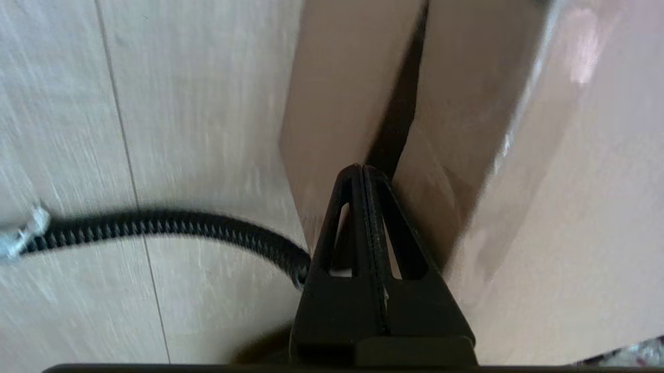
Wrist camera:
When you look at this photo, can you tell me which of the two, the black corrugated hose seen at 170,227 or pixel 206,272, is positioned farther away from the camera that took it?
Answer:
pixel 206,272
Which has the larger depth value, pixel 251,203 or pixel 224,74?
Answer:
pixel 251,203
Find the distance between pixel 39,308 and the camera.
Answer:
~0.308 m
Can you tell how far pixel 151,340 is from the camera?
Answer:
~0.390 m
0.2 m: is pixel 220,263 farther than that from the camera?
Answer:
yes
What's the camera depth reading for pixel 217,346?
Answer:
~0.445 m
